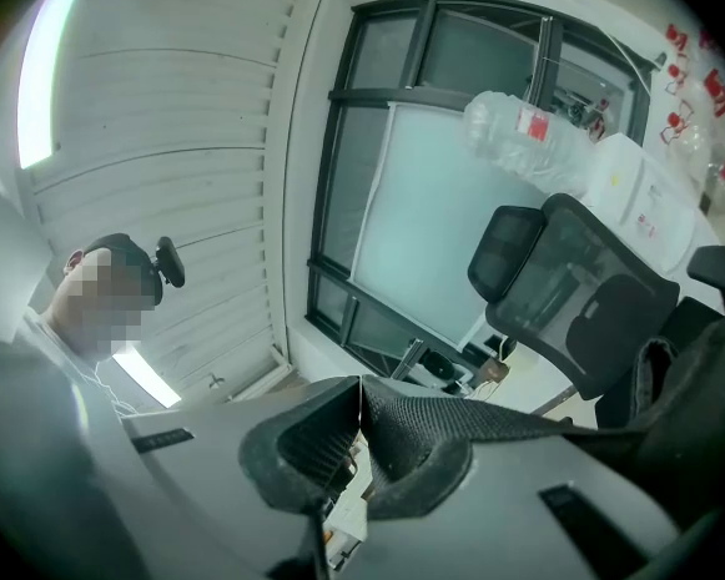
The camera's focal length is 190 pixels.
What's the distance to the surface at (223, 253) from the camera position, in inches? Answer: 61.3in
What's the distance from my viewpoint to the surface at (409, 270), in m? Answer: 1.562m
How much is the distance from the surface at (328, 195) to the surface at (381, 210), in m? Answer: 0.666m
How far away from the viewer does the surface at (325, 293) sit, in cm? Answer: 249.9cm
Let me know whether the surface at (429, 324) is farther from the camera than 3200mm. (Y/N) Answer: N
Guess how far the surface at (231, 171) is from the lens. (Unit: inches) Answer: 48.0in
